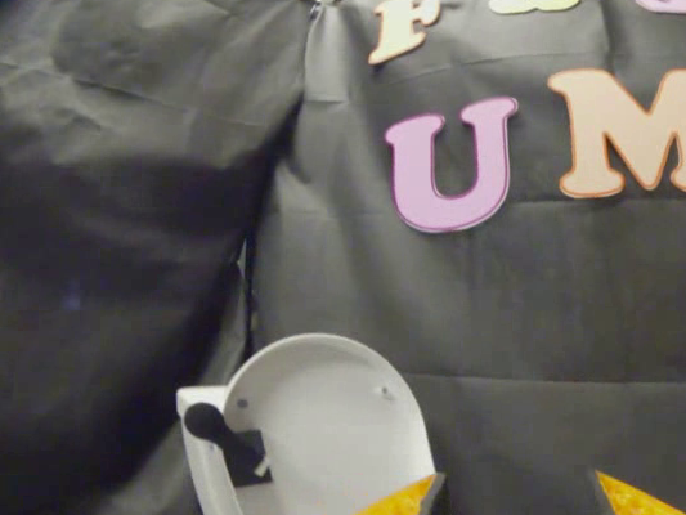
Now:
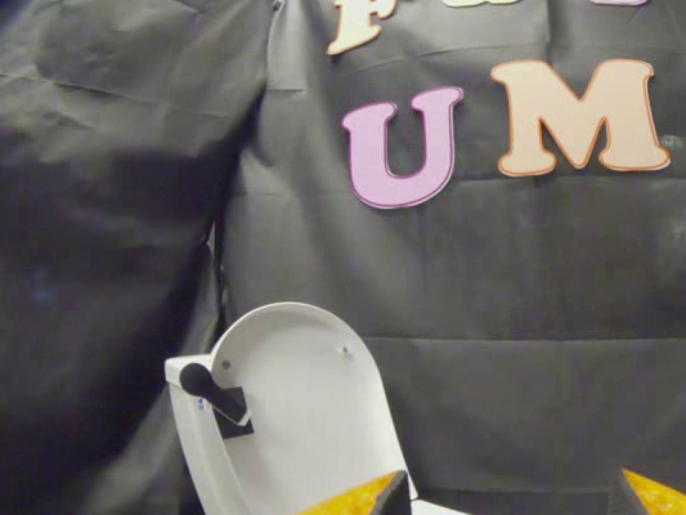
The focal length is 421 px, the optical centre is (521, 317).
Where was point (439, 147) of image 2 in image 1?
[492, 164]
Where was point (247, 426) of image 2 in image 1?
[265, 475]
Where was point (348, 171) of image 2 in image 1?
[391, 190]
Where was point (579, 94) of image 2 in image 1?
[646, 107]
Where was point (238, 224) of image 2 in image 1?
[270, 245]
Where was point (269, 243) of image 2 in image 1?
[303, 267]
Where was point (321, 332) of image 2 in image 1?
[356, 369]
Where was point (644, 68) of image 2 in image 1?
out of view
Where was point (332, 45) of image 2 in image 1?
[374, 54]
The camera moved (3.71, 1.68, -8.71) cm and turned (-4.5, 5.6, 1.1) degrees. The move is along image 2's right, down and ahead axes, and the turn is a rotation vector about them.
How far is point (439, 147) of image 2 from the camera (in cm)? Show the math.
Same point in image 1: (492, 164)
Lens distortion: too large to triangulate
Estimated depth ≈ 78.6 cm
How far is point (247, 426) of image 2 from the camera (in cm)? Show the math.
Same point in image 1: (265, 475)
Lens distortion: too large to triangulate
Estimated depth ≈ 47.2 cm
